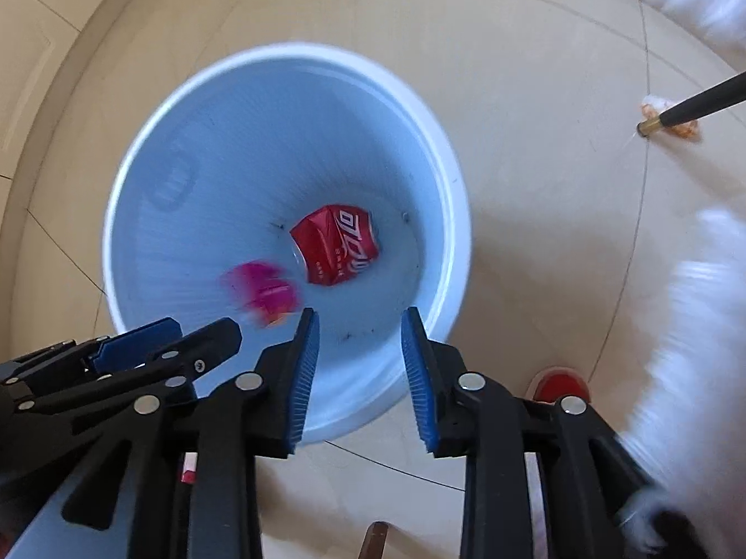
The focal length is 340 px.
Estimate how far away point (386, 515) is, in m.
0.38
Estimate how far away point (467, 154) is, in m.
0.42
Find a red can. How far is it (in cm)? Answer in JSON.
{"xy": [334, 239], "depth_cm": 35.9}
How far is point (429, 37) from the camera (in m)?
0.45
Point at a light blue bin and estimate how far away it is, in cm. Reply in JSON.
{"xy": [282, 131], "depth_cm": 24.3}
